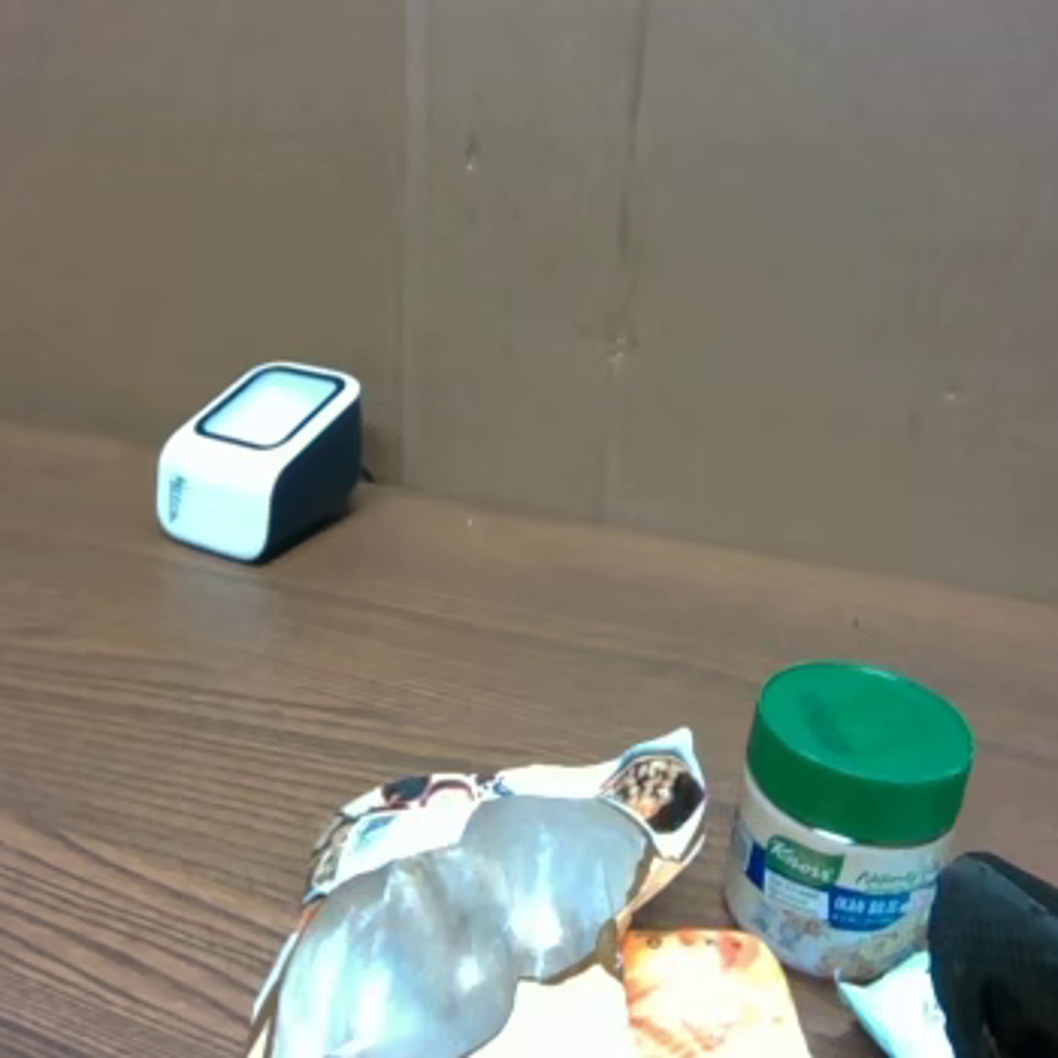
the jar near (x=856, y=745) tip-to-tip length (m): 0.101
